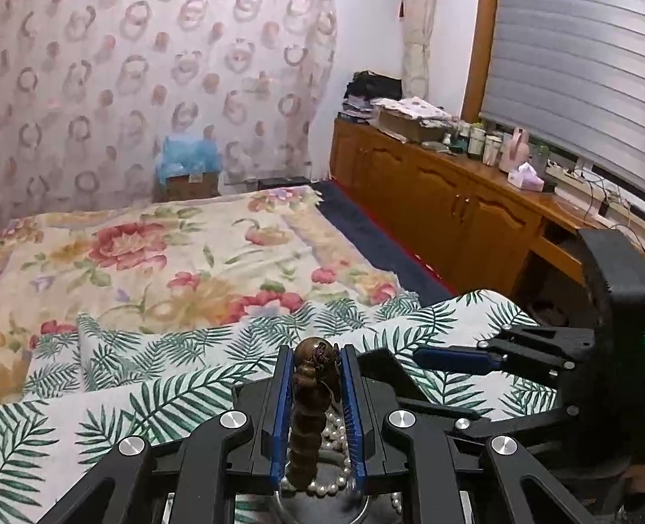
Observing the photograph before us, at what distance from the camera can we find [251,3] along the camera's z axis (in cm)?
147.6

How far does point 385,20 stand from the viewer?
1.86 m

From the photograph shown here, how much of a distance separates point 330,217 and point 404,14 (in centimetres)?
174.7

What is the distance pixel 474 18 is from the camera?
1443mm

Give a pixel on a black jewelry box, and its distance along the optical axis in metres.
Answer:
(329, 516), 0.181 metres

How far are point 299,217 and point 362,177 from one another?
0.92 m

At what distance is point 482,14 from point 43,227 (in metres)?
2.39

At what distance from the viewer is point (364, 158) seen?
1.97 m

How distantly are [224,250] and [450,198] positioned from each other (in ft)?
3.45

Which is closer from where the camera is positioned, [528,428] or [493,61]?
[528,428]

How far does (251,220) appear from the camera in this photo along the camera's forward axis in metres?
1.18

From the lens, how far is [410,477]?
0.06 metres

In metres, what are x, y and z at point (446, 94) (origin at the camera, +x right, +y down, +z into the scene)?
(0.774, -1.047, 1.795)

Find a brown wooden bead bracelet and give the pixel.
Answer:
(308, 418)

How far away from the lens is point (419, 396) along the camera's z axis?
225 millimetres

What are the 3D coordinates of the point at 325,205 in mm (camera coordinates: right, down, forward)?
(14, -231, 1351)

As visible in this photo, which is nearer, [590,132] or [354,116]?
[590,132]

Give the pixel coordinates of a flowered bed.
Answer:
(166, 260)

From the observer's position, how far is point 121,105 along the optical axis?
1.45 m

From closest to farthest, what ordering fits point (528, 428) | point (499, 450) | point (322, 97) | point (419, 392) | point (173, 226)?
point (499, 450), point (528, 428), point (419, 392), point (173, 226), point (322, 97)

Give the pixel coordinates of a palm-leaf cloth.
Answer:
(45, 445)
